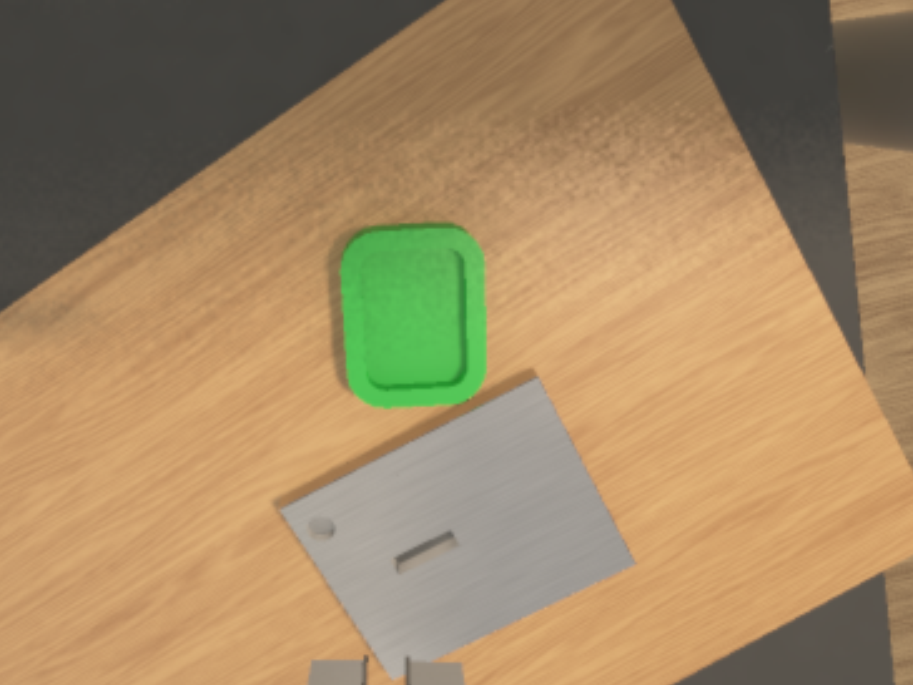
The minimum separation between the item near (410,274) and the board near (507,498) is 7 mm.
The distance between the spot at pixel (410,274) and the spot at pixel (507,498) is 120 mm.
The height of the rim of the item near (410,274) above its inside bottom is 8 mm.
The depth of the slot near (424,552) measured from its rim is 10 mm.
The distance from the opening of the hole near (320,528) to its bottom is 6 mm.
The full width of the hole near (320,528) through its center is 14 mm.
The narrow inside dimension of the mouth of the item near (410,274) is 46 mm.
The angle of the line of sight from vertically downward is 19°.
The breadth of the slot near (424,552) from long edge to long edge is 10 mm.
